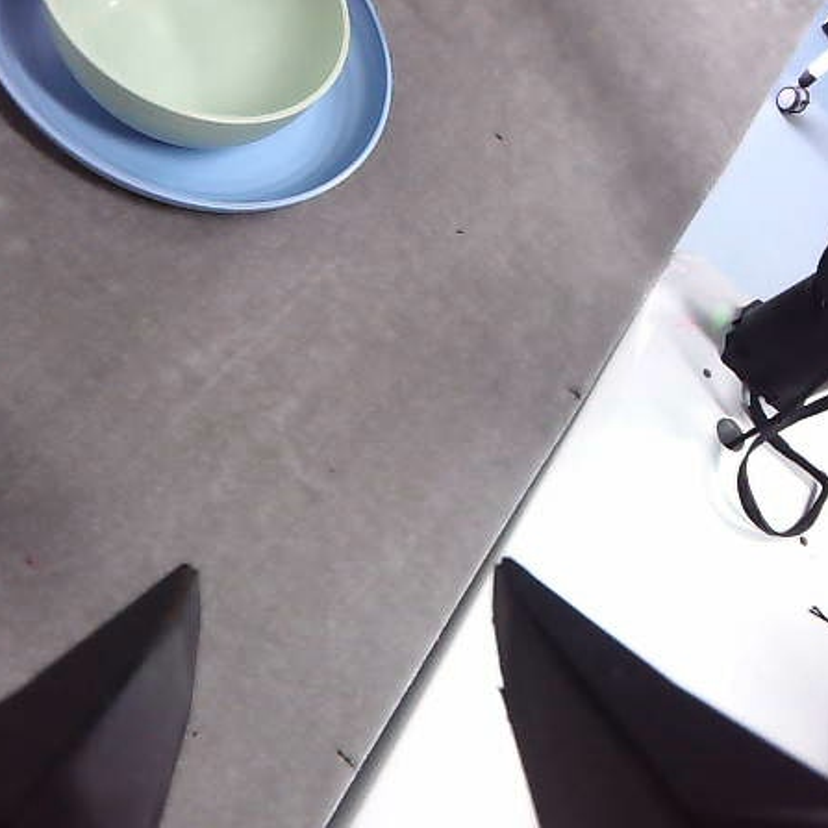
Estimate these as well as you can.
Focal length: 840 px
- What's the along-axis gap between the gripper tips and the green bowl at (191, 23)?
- roughly 36.2 cm
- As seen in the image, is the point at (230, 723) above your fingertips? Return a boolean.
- false
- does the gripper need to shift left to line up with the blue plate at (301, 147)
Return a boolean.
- true
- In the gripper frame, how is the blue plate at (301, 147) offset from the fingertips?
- 2.5 cm left, then 3.5 cm up, then 33.6 cm forward
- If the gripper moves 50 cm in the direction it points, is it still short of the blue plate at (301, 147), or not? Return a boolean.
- false
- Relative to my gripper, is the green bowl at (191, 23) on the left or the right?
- left
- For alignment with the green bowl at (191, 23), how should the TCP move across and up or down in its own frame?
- 8.1 cm left, then 9.3 cm up
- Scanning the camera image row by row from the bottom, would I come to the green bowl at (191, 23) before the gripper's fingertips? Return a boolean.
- false
